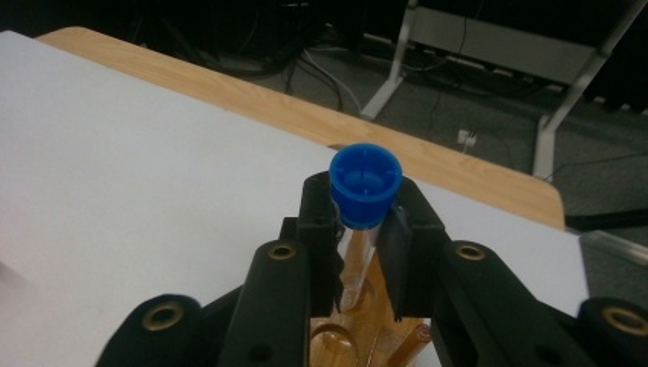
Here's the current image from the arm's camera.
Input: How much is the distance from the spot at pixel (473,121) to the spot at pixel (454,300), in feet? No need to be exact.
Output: 6
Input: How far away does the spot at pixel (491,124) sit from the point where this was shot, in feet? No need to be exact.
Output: 5
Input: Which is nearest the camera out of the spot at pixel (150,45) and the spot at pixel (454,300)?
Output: spot at pixel (454,300)
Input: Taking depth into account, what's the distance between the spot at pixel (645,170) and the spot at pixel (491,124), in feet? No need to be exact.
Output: 2
